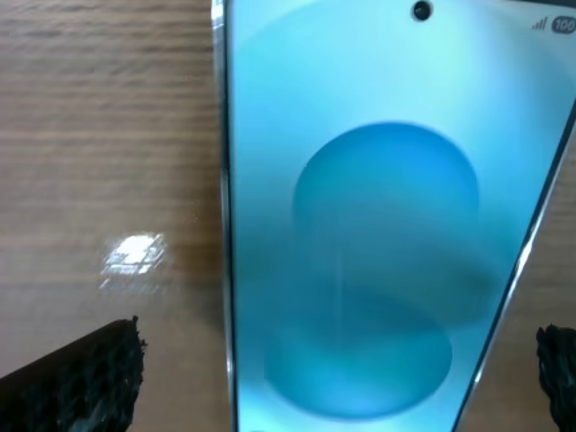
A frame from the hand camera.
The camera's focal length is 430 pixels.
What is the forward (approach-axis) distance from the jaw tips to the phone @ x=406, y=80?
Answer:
about 1.4 cm
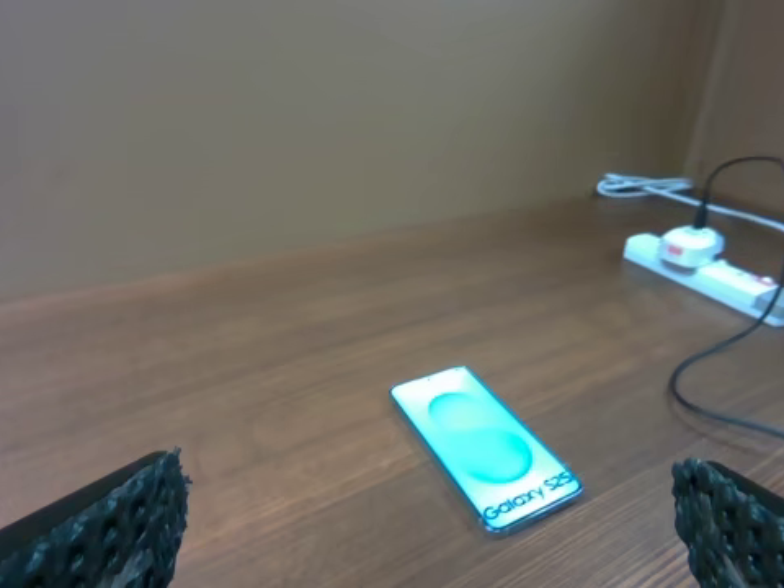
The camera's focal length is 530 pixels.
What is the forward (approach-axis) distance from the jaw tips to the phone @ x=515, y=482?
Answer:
about 17.3 cm
